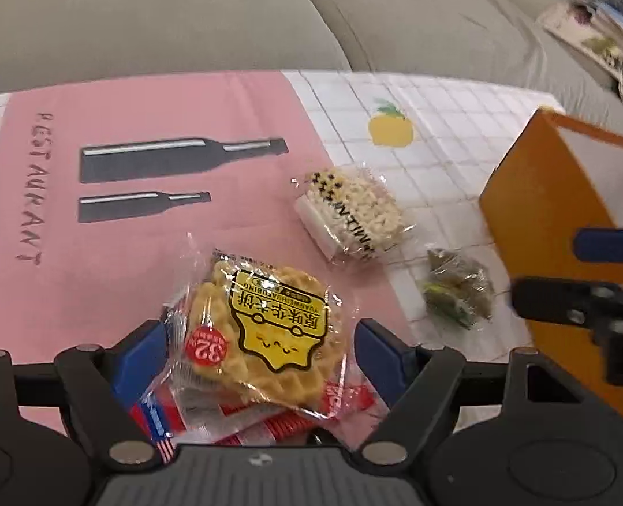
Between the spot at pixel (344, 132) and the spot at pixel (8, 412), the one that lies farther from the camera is the spot at pixel (344, 132).
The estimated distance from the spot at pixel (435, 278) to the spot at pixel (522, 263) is 0.101 m.
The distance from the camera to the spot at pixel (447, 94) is 0.508 m.
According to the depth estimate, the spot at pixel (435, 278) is 0.290 m from the camera.
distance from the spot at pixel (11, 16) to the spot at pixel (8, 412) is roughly 0.589 m
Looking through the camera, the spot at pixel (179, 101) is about 0.378 m away.
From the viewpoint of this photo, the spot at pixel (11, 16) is 0.402 m away.
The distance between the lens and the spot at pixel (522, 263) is 0.331 m.
